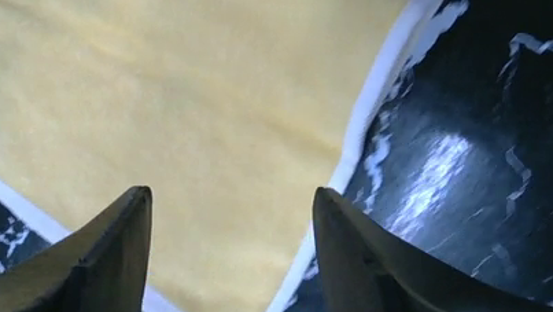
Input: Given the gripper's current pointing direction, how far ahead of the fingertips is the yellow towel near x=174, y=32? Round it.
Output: 12 centimeters ahead.
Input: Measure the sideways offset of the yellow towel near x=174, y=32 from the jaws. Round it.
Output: Best guess: 3 centimeters to the left.
